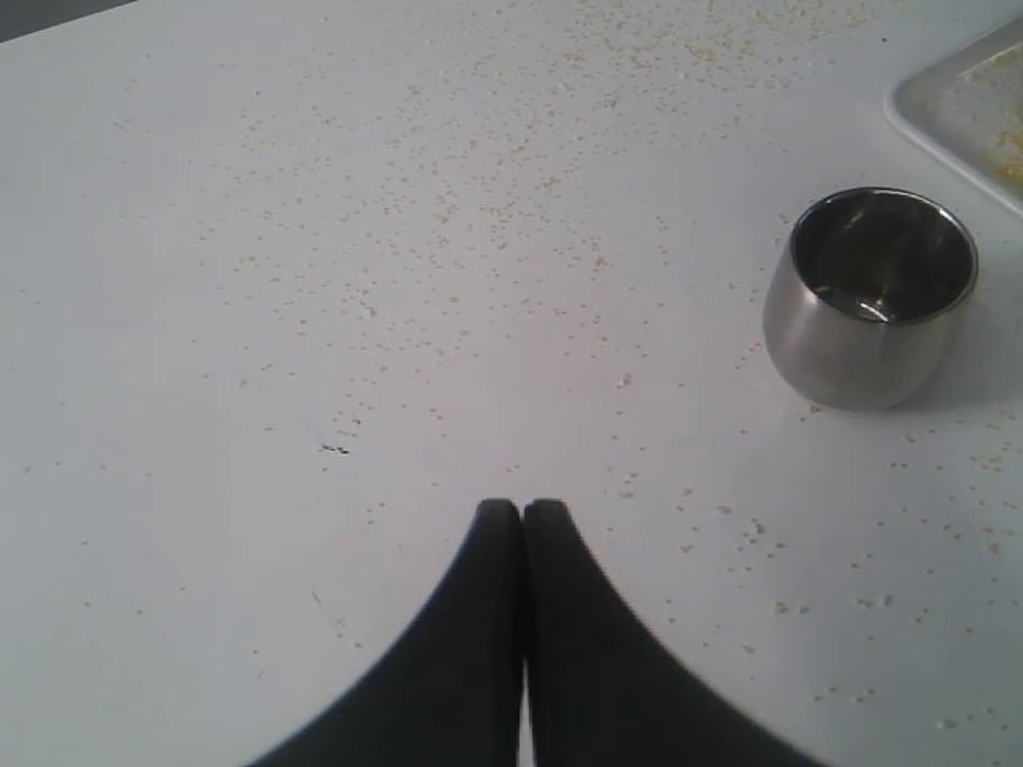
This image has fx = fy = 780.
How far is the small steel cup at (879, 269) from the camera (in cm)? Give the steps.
Actual size ~ 9.0 cm
Endpoints: (825, 405), (909, 194)
Size in the image = sqrt((909 - 825)**2 + (405 - 194)**2) = 227 px
Depth = focal length * actual size / size in the image = 780 * 9.0 / 227 = 30.9 cm
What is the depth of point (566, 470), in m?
0.350
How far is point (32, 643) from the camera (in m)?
0.341
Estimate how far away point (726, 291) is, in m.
0.390
